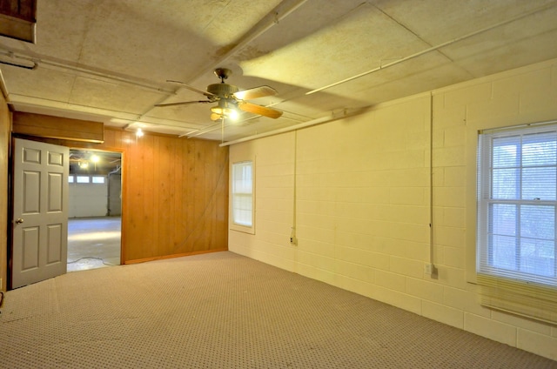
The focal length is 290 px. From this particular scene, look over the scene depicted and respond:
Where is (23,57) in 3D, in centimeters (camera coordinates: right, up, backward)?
(-217, 108, -244)

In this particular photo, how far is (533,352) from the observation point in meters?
2.43

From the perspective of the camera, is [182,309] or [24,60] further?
[182,309]

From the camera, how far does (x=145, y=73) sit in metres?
2.73

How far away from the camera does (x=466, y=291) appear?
282cm

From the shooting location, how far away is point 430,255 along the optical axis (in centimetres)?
307

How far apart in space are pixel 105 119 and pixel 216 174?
7.98 feet

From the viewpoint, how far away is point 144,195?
5.45 metres

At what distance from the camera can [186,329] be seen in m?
2.78

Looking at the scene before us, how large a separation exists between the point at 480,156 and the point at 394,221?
1118 millimetres

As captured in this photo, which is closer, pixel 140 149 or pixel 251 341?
pixel 251 341

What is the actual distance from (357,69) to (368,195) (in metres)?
1.68

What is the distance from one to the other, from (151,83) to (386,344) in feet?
11.1

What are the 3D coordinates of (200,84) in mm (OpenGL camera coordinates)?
(-804, 1028, -2961)

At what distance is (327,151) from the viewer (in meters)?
4.25

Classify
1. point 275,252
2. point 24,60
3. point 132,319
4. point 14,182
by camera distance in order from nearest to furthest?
point 24,60 < point 132,319 < point 14,182 < point 275,252

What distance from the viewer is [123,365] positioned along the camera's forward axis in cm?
219

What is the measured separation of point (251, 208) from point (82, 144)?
125 inches

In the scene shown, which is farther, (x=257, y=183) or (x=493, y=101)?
(x=257, y=183)

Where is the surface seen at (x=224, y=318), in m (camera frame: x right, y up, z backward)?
(-0.56, -1.41, -3.00)

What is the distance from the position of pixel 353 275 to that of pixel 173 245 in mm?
3686

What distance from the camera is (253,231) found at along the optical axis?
5719 mm

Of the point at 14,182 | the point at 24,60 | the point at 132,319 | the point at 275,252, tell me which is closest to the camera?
the point at 24,60
